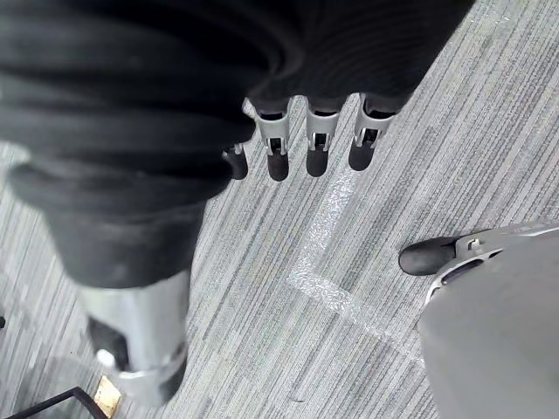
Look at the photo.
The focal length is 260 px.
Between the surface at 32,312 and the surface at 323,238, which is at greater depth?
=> surface at 32,312
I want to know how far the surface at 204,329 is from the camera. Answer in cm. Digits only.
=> 72.7
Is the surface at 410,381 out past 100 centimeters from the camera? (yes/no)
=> No.
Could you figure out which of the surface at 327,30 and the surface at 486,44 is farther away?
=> surface at 486,44
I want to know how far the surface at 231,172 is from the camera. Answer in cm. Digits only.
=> 6.4
